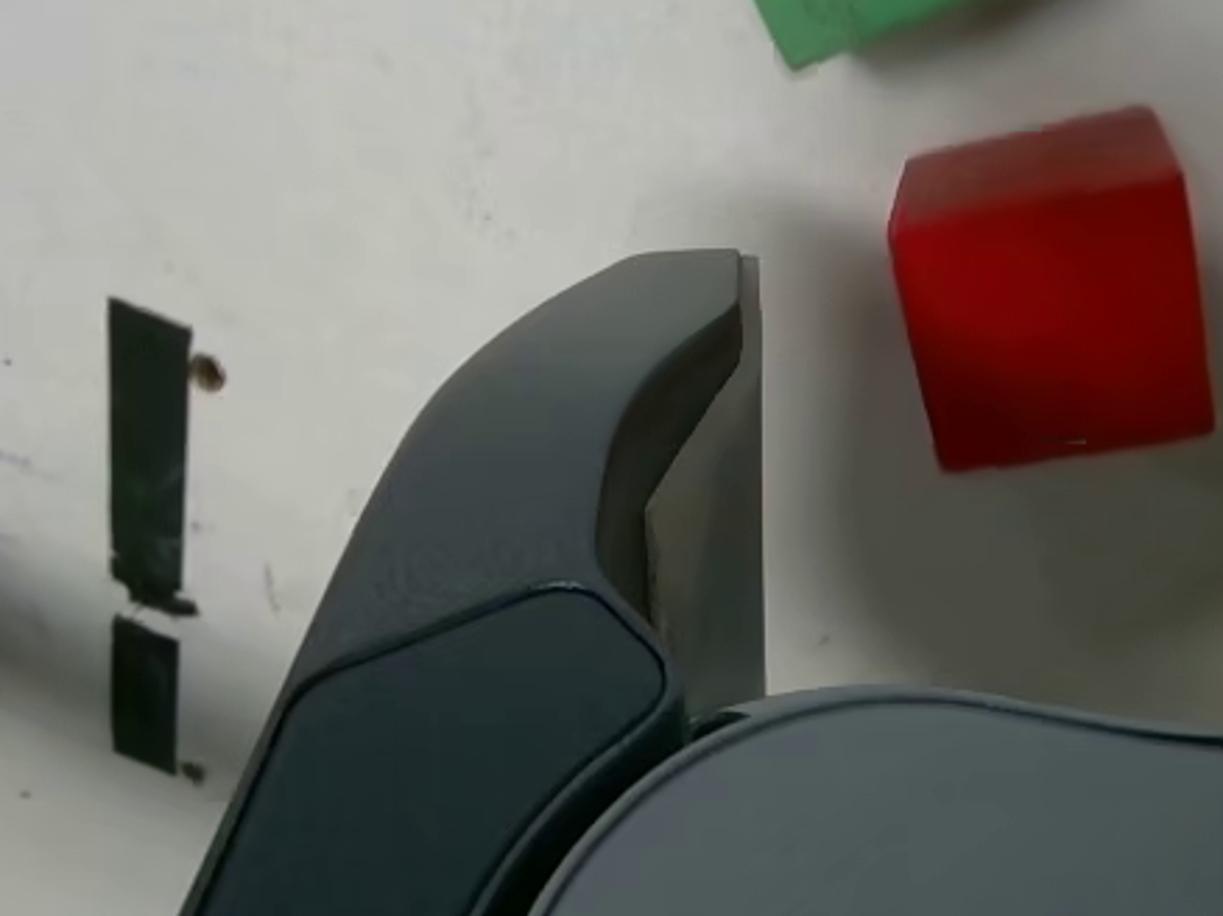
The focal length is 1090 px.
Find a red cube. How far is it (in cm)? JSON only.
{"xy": [1056, 303], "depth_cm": 14.8}
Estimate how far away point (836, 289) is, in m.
0.20
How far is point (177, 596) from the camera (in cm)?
27.6
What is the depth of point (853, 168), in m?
0.18
